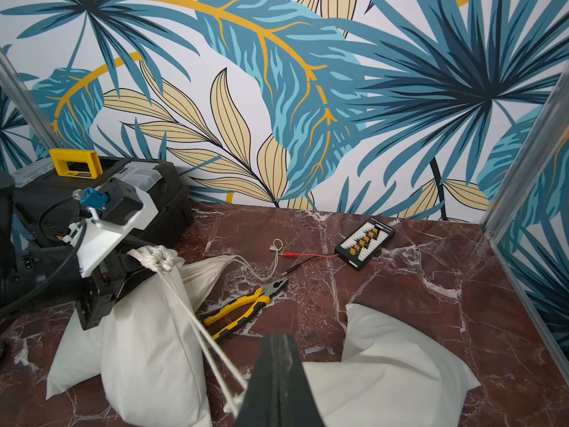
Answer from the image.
Find the distance between the point at (x=96, y=124) and the camera. Report lengths in centimetres. No need to be exact.
=> Close to 64 cm.
Which is nearest the camera out of the point at (x=199, y=372) and the point at (x=104, y=74)?
=> It's the point at (x=199, y=372).
Please report the distance between the lens and the red lead at (x=298, y=254). Report lengths in centimetres. No need to be exact.
=> Roughly 56 cm.
How far is the red lead at (x=298, y=254) from the point at (x=96, y=124)? Report lengths in centimetres. No need to be exact.
=> Just about 65 cm.
In this picture, how far from the camera is the point at (x=319, y=50)? Report lengths in centimetres. No need to be exact.
=> It's about 47 cm away.
